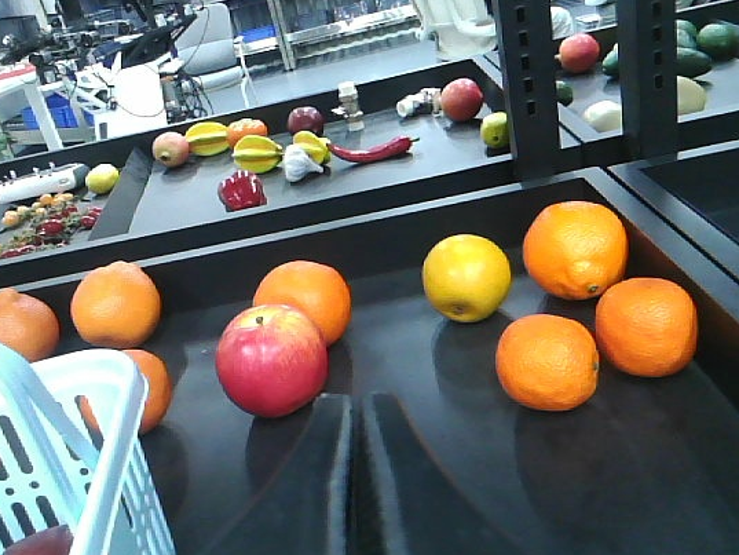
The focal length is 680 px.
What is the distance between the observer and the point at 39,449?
0.988ft

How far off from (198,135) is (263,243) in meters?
0.794

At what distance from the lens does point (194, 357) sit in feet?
2.398

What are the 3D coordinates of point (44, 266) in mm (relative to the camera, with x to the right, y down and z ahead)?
(-441, -15, 925)

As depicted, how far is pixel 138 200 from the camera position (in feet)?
4.294

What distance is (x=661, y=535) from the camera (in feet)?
1.370

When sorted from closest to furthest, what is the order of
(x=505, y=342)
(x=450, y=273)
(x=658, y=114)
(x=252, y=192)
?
(x=505, y=342) < (x=450, y=273) < (x=658, y=114) < (x=252, y=192)

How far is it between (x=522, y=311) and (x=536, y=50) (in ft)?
0.946

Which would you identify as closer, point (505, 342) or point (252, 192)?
point (505, 342)

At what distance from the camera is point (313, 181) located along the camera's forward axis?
1200 millimetres

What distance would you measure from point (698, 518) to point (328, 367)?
31.7 cm

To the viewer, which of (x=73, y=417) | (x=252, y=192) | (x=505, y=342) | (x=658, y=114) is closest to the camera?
(x=73, y=417)

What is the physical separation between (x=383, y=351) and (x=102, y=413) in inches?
11.47

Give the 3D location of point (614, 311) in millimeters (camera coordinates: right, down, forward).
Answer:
(188, 27, 533)

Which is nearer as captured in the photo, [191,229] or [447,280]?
[447,280]

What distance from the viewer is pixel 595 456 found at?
0.485 m

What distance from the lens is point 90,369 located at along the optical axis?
0.433m

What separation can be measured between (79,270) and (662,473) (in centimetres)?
76.4

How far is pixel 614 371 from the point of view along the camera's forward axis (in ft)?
1.845

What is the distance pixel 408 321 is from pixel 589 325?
179mm

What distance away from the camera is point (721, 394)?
0.513 m

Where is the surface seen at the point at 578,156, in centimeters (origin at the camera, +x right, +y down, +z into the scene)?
(26.2, -15.2, 87.0)

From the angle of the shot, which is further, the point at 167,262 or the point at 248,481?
the point at 167,262
